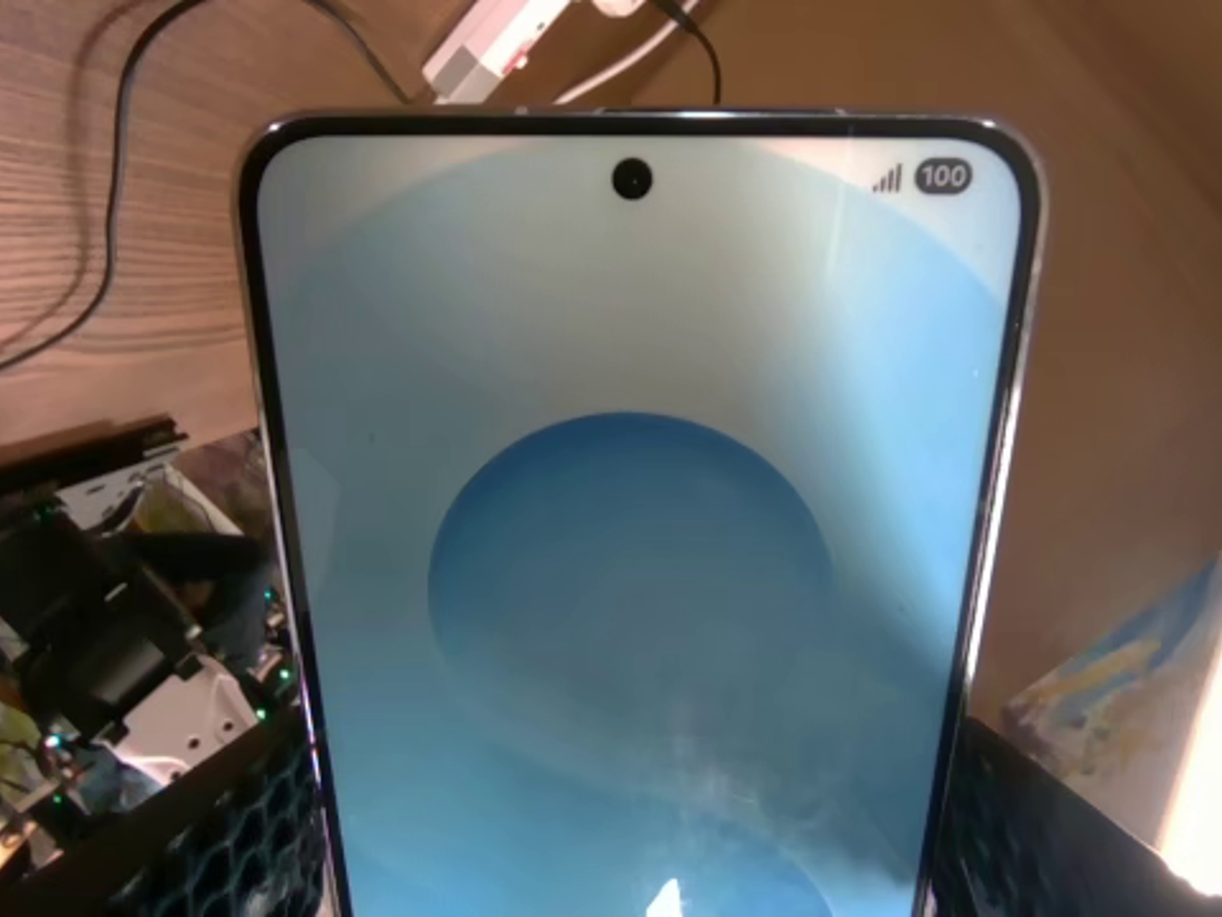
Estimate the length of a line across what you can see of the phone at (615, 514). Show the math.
Real size ~ 7.2 cm
Opposite edges: (278, 514), (996, 514)
Size in the image = 996 - 278 = 718 px
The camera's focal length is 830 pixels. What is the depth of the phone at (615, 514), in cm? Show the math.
Depth = focal length * real size / size in the image = 830 * 7.2 / 718 = 8.3 cm
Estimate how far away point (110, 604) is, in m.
0.471
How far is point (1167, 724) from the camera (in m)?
2.403
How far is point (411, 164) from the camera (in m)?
0.074
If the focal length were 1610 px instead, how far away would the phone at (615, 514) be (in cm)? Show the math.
Depth = focal length * real size / size in the image = 1610 * 7.2 / 718 = 16.1 cm
